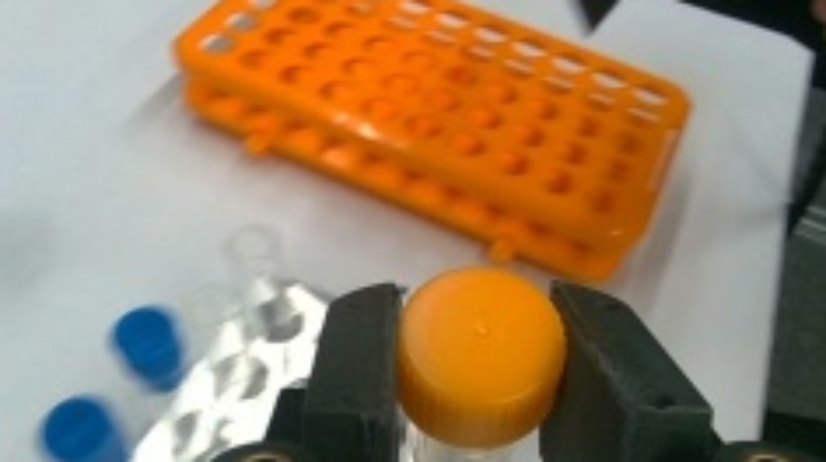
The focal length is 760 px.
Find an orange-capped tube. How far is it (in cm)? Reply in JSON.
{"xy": [481, 341], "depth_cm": 9.4}
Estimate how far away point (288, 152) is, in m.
0.38
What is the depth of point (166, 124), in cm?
40.4
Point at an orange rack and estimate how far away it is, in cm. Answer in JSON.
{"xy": [369, 78], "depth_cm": 37.2}
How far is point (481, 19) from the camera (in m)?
0.41
